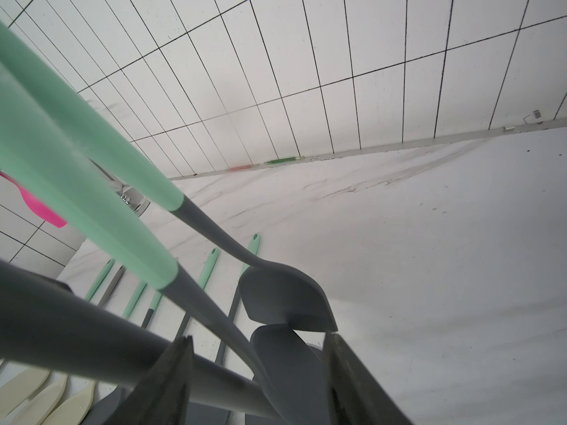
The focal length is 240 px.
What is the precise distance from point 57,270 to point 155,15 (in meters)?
0.757

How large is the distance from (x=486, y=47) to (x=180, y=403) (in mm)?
519

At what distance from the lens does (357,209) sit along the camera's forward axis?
0.433 meters

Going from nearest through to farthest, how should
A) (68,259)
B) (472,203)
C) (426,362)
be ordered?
(426,362) → (472,203) → (68,259)

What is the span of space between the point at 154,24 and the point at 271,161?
354 millimetres

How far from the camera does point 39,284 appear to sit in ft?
0.184

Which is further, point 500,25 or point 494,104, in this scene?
point 494,104

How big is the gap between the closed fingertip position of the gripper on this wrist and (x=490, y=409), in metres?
0.285

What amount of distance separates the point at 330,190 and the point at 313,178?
0.052 metres

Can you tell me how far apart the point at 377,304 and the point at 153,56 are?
1.934 ft

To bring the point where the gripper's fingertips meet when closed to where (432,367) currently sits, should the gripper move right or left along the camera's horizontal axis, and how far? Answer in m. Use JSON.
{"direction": "right", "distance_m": 0.171}

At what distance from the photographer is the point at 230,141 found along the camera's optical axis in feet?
1.958

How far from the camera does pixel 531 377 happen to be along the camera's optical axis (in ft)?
0.842

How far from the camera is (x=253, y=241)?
0.461m

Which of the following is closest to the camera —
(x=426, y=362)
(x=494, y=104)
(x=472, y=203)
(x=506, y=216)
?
(x=426, y=362)

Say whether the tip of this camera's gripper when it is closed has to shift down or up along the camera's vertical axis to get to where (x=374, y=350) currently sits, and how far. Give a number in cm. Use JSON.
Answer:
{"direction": "down", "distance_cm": 10.5}

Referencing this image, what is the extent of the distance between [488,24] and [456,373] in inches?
16.24

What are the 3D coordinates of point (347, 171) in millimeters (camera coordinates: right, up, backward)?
(123, 76, -493)

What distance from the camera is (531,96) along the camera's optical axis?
0.414 metres

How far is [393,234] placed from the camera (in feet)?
1.264

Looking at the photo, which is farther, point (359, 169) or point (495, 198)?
point (359, 169)

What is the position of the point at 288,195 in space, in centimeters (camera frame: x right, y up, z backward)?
(0.6, 3.3, -50.7)

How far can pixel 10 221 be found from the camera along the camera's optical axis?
581 mm

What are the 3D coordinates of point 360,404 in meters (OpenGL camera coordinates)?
(0.020, -0.048, -0.067)

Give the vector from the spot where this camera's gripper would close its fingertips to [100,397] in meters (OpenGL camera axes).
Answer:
(-0.301, -0.243, -0.273)

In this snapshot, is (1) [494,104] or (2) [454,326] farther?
(1) [494,104]

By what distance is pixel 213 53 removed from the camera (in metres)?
0.443
